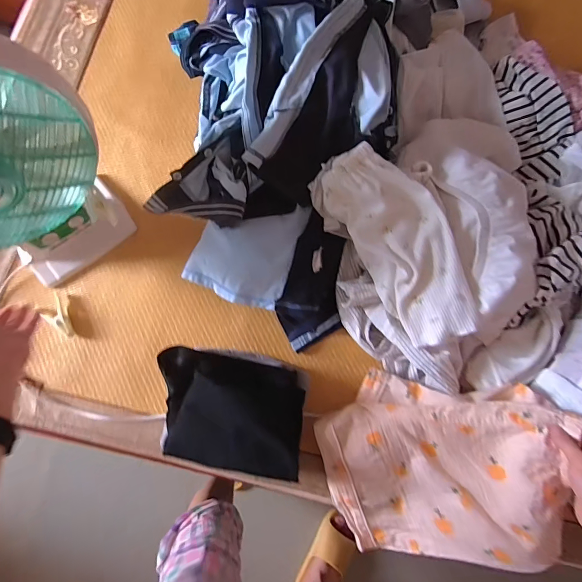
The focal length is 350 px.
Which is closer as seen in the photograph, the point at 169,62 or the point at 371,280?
the point at 371,280

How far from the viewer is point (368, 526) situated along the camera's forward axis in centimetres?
60.5

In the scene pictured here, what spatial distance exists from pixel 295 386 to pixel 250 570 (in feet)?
3.13

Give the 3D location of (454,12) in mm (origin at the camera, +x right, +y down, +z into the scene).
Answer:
(305, -523, 637)

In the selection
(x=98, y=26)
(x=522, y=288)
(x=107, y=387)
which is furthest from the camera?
(x=98, y=26)

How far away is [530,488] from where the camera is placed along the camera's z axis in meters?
0.52

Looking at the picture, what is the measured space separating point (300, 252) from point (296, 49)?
29.3 cm

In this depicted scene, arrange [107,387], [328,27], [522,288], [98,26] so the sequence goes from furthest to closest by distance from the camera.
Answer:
[98,26]
[107,387]
[522,288]
[328,27]

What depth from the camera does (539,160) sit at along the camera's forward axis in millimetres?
653

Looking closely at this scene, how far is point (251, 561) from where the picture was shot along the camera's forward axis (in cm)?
120.3

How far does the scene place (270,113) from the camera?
18.89 inches

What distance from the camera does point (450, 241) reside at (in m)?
0.50

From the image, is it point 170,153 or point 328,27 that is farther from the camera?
point 170,153

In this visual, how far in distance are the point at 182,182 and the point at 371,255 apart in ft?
1.03

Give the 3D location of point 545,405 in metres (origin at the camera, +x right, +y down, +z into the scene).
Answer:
(0.359, 0.159, 0.542)

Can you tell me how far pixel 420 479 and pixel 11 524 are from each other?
1.04 m

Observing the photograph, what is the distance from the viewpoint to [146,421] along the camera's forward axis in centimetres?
59.8

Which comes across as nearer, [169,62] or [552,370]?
[552,370]

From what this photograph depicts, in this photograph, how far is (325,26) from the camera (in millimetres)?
466

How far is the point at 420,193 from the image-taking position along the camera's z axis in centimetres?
50.1

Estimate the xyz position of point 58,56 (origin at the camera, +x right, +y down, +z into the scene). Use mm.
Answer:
(-478, -480, 657)

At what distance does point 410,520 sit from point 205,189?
0.61m

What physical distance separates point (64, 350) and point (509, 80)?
911 mm
